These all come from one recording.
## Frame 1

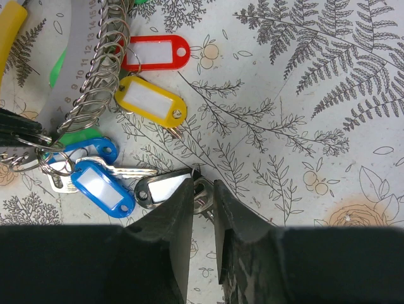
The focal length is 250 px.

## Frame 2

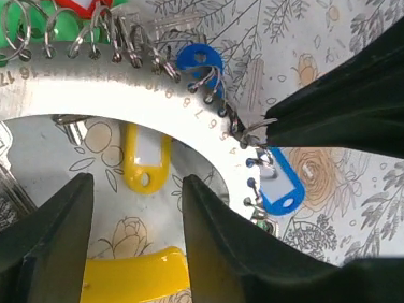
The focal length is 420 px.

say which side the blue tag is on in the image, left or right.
right

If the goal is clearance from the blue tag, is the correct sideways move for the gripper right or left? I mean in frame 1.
right

